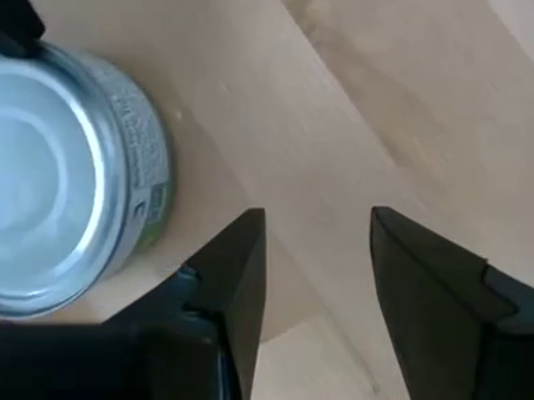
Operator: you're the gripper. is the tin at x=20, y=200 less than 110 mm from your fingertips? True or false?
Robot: true
